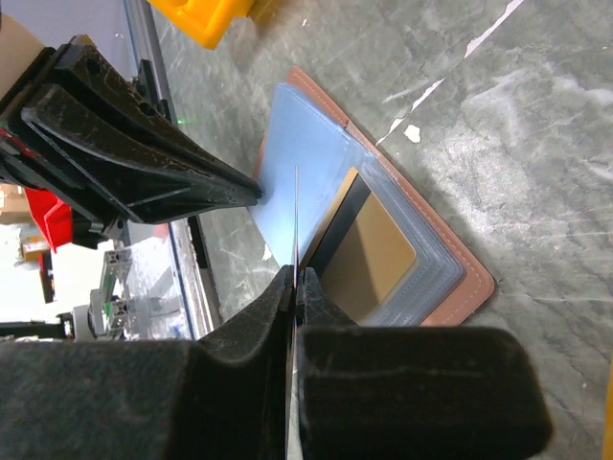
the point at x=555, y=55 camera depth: 11.1 cm.
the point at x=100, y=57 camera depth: 19.7 cm.
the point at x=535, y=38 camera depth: 11.5 cm.
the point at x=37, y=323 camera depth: 95.3 cm.
